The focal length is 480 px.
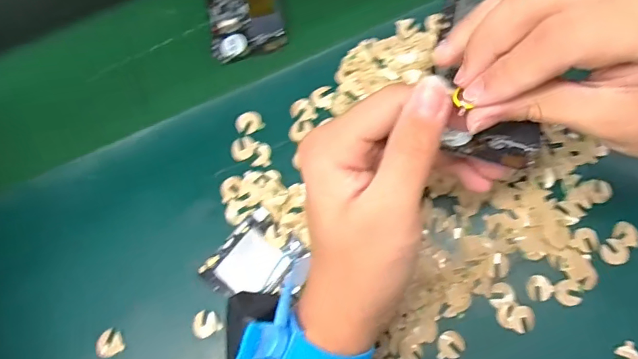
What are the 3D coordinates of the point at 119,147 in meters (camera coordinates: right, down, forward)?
(-0.157, -0.027, 0.414)

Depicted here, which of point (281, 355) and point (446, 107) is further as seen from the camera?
point (281, 355)

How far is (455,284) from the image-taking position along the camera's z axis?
327 mm

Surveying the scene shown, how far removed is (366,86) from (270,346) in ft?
0.686

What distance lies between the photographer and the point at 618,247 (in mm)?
312

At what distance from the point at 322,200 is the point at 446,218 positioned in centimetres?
14.9

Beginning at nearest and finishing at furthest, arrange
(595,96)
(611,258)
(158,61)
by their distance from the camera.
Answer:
(595,96)
(611,258)
(158,61)

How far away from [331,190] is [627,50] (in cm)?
13.7

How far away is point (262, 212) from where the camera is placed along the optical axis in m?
0.368

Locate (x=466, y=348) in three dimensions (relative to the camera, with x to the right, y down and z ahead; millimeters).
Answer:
(102, 115, 319)

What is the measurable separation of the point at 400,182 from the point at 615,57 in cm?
10.0

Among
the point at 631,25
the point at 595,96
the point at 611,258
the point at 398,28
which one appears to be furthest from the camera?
the point at 398,28

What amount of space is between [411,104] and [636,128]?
0.100m

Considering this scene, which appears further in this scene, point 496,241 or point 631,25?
point 496,241

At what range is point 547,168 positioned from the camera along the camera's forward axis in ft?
1.090

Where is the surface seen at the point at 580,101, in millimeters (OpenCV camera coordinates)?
(114, -34, 192)

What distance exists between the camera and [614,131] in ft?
0.633

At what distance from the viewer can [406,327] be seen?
0.329 meters

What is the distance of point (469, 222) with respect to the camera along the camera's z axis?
13.31 inches

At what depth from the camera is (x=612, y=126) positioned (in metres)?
0.192

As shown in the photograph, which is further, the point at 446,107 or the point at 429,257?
the point at 429,257

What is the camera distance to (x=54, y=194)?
1.317 ft

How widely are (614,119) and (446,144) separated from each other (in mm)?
79
